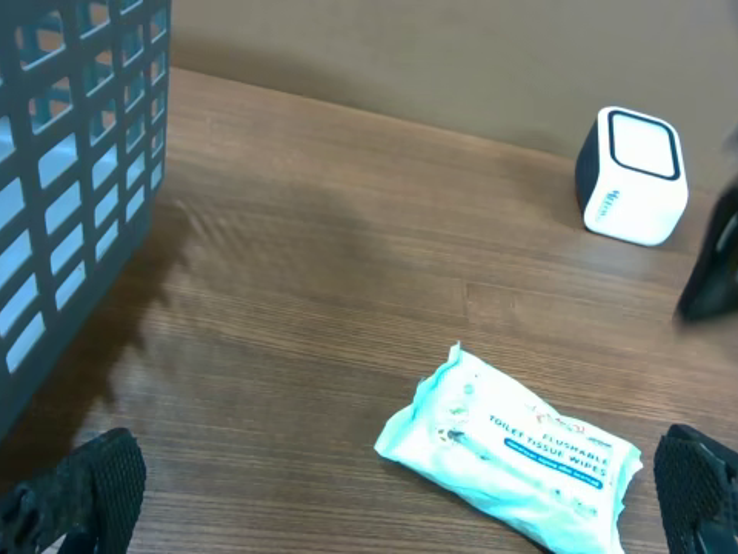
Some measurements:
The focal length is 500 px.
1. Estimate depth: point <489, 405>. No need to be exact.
257 mm
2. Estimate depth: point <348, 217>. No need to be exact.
416 mm
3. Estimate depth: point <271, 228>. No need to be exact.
387 mm
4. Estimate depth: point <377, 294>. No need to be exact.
352 mm
